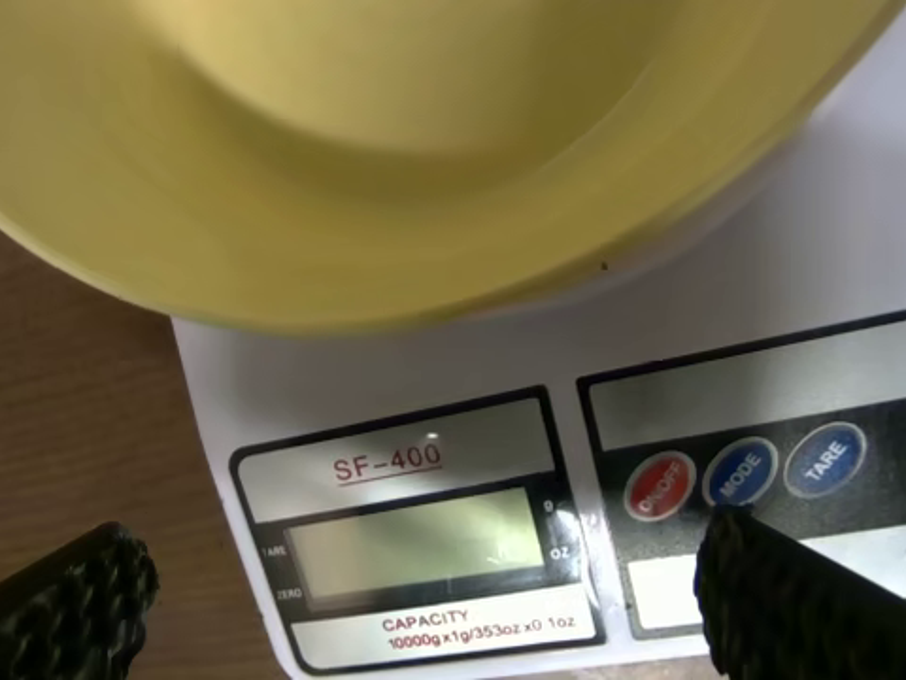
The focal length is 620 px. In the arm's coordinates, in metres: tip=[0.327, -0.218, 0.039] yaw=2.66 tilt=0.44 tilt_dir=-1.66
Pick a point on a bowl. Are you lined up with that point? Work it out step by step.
Bowl: pixel (380, 170)
Going straight down, the gripper lands at: (444, 503)
Error right in the picture ≈ -0.008 m
Error up in the picture ≈ 0.061 m
Picture right, in the arm's axes = (cos(yaw), sin(yaw)) = (cos(2.66), sin(2.66)) = (-0.886, 0.463)
Picture up, in the arm's axes = (-sin(yaw), cos(yaw)) = (-0.463, -0.886)
Move = error right × picture right + error up × picture up = -0.008 × (-0.886, 0.463) + 0.061 × (-0.463, -0.886) = (-0.021, -0.058) m
New position = tip + move = (0.327, -0.218) + (-0.021, -0.058) = (0.306, -0.276) m
Distance to move = √((-0.021)² + (-0.058)²) = 0.062 m
Lined up (within 0.02 m)? 0.062 ≥ 0.02, so no
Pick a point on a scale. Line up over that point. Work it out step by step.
Scale: pixel (419, 378)
Going straight down, the gripper lands at: (444, 503)
Error right in the picture ≈ -0.004 m
Error up in the picture ≈ 0.026 m
Picture right, in the arm's axes = (cos(yaw), sin(yaw)) = (cos(2.66), sin(2.66)) = (-0.886, 0.463)
Picture up, in the arm's axes = (-sin(yaw), cos(yaw)) = (-0.463, -0.886)
Move = error right × picture right + error up × picture up = -0.004 × (-0.886, 0.463) + 0.026 × (-0.463, -0.886) = (-0.008, -0.025) m
New position = tip + move = (0.327, -0.218) + (-0.008, -0.025) = (0.319, -0.243) m
Distance to move = √((-0.008)² + (-0.025)²) = 0.026 m
Lined up before moving (within 0.02 m)? 0.026 ≥ 0.02, so no
